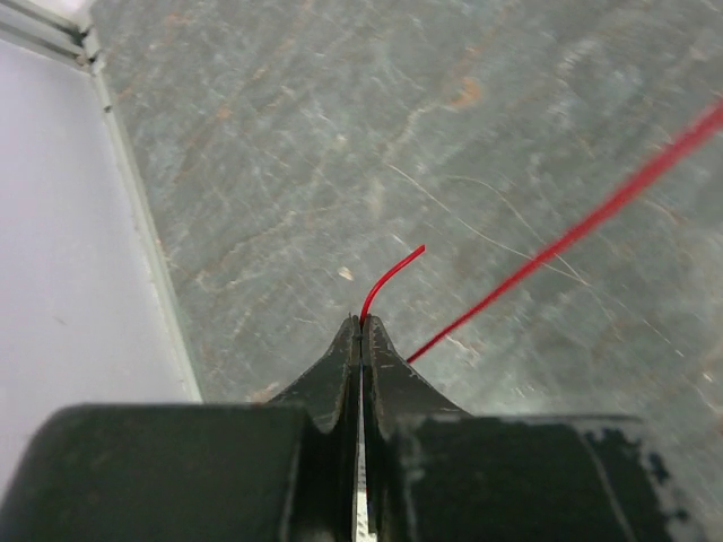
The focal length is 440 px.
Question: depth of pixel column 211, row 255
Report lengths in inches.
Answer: Depth: 13.1 in.

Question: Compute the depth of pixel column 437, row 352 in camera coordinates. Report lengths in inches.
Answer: It's about 10.0 in away.

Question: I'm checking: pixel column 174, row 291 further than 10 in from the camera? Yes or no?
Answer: yes

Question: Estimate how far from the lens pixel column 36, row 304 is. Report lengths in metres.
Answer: Pixel column 36, row 304 sits about 0.334 m away.

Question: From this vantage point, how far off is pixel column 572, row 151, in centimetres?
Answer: Somewhere near 22.2 cm.

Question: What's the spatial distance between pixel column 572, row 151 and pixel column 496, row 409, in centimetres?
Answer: Looks like 14.0 cm.

